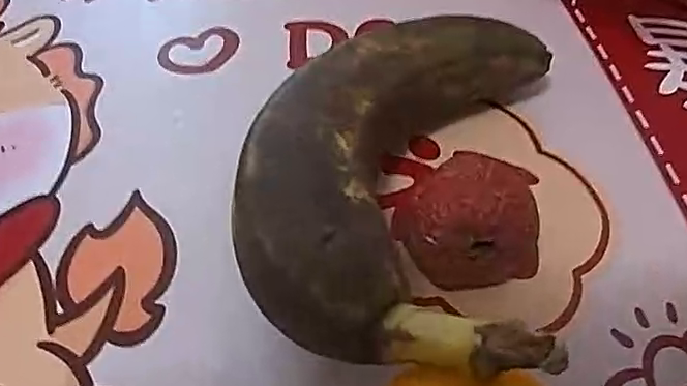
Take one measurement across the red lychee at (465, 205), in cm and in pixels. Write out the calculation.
Physical span ≈ 3.4 cm
Opposite edges: (465, 151), (465, 290)
Span in the image = 290 - 151 = 139 px
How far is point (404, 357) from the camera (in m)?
0.118
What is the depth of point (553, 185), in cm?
18.3
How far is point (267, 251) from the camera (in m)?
0.127
